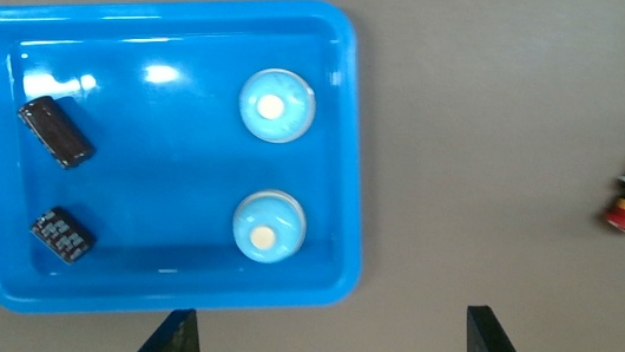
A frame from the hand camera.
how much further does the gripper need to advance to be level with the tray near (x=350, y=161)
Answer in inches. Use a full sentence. Only counting the approach direction, the tray near (x=350, y=161) is forward of the fingertip plane by 9 in.
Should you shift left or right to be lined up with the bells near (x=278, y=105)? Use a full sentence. Relative to the gripper, the bells near (x=278, y=105) is on the left.
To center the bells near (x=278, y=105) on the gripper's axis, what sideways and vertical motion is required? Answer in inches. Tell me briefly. Go 2 in to the left and 3 in up.
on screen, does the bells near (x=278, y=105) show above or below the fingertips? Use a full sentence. In the image, the bells near (x=278, y=105) is above the fingertips.
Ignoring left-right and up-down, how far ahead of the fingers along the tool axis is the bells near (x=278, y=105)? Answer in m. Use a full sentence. The bells near (x=278, y=105) lies ahead of the gripper tips, along the gripper axis, by 0.22 m.
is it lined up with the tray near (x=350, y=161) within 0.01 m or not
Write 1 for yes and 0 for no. 0
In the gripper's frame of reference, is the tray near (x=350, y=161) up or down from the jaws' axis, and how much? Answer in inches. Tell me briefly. The gripper should go 1 in up.
